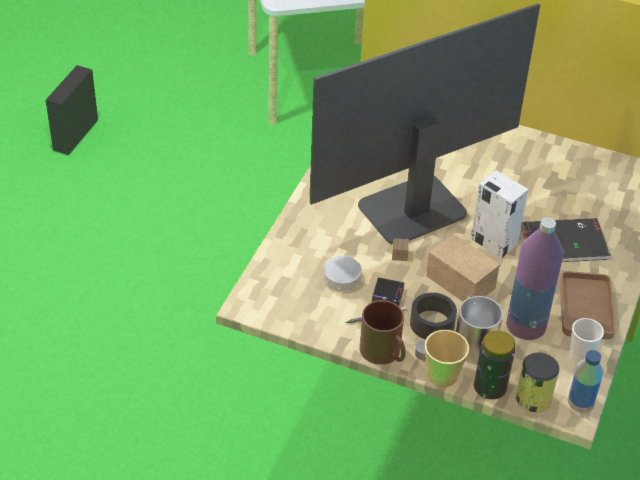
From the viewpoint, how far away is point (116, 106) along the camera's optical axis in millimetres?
4344

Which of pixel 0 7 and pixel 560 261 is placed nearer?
pixel 560 261

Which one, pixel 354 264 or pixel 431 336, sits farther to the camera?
pixel 354 264

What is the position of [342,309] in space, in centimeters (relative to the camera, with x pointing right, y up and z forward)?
(4.9, -15.2, 286.5)

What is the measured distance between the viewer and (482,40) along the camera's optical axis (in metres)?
2.824

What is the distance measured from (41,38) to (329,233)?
198.1 cm

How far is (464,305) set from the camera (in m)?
2.748

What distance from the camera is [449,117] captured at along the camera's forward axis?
293.5 centimetres

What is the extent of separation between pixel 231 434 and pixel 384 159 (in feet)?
3.052

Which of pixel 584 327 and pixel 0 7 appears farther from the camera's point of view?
pixel 0 7

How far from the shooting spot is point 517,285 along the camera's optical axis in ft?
8.980

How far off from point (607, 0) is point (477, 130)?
41.8cm

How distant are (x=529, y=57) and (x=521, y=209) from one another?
1.127 feet

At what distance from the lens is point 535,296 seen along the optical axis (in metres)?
2.721

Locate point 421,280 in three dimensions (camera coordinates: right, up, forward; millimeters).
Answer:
(228, -91, 2934)

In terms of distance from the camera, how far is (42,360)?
3.571 m

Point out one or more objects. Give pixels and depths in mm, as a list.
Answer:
- bottle (535,282): 2693 mm
- tray (587,300): 2902 mm

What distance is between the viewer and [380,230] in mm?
3029
